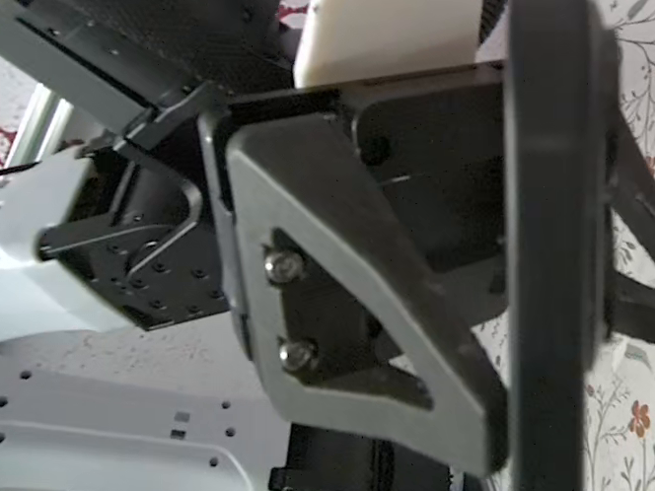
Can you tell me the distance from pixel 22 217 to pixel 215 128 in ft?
0.57

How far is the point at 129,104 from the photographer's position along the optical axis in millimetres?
241

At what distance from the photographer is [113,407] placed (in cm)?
47.2

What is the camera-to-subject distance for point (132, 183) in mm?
289

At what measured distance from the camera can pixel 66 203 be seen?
0.30m

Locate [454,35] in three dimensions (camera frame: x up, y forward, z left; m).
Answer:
(0.051, 0.166, -0.032)

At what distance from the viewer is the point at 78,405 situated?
466 millimetres

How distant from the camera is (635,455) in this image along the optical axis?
1.230ft

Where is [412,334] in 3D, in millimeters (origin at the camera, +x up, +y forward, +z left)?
(-14, 117, -15)

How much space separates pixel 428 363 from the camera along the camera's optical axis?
11.6 centimetres

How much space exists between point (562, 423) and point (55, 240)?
0.849ft

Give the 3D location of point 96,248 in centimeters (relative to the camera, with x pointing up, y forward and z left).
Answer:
(0.1, 28.8, 7.9)

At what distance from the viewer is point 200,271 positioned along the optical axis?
284mm

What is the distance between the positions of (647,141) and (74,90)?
1.185 feet

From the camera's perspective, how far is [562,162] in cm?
5.7
